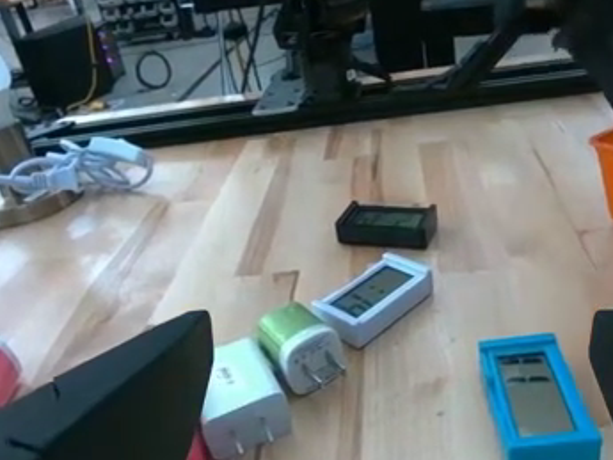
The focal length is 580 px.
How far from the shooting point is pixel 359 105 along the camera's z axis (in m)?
0.60

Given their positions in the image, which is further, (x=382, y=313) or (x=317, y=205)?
(x=317, y=205)

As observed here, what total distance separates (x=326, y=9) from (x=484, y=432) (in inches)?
17.06

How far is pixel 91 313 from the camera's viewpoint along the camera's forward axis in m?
0.37

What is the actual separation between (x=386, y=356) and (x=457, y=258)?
95mm

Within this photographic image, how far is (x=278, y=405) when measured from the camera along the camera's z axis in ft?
0.81

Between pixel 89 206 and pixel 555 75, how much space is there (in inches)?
18.45

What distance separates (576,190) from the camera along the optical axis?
39.5cm

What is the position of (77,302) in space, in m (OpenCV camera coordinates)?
(-0.148, 0.047, 0.386)

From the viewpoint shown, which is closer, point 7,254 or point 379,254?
point 379,254

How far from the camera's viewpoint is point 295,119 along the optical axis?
612 mm

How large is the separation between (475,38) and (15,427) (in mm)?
877

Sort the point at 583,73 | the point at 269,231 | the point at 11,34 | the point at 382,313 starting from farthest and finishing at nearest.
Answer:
the point at 11,34
the point at 583,73
the point at 269,231
the point at 382,313

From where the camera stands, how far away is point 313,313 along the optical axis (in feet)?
1.03

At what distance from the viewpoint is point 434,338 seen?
288 millimetres

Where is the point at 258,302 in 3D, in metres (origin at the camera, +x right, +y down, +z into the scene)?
(-0.028, 0.044, 0.348)

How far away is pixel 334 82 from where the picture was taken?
603mm

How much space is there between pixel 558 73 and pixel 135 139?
1.491 feet

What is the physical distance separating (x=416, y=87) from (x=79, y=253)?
36.1cm

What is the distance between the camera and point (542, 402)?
22.3 cm

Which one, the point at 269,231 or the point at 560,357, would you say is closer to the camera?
the point at 560,357

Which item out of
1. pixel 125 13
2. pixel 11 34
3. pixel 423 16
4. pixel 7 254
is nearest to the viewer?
pixel 7 254

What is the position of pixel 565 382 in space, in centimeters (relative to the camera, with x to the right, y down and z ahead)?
(10.7, 6.3, 22.8)
